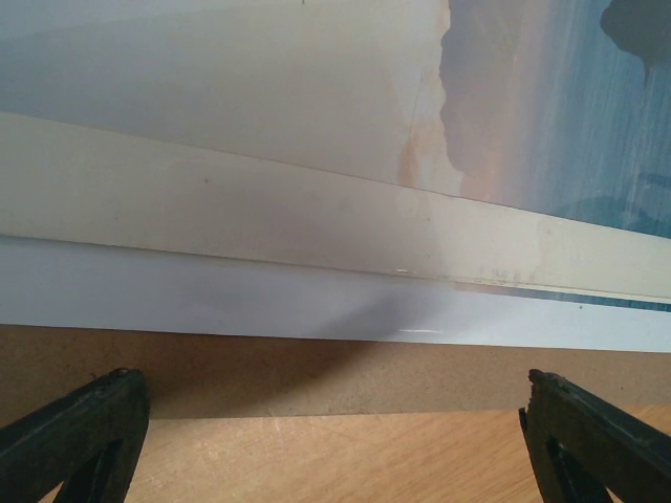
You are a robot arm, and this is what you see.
What's the depth to the spot at pixel 257,189 in metres? -> Approximately 0.103 m
What's the depth to the spot at pixel 548,168 in metres? -> Approximately 0.135 m
What's the depth to the spot at pixel 126,370 in metres? -> Approximately 0.093 m
